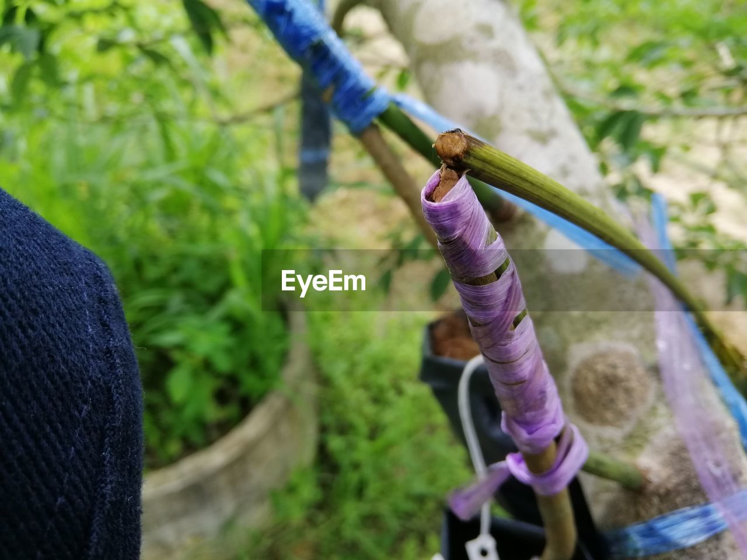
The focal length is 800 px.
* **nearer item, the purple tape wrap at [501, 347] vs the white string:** the purple tape wrap
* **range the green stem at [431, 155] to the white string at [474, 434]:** 0.131 meters
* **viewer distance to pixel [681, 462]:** 0.321 meters
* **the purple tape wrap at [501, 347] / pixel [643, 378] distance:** 0.109 meters
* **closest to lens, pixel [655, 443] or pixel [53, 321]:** pixel [53, 321]
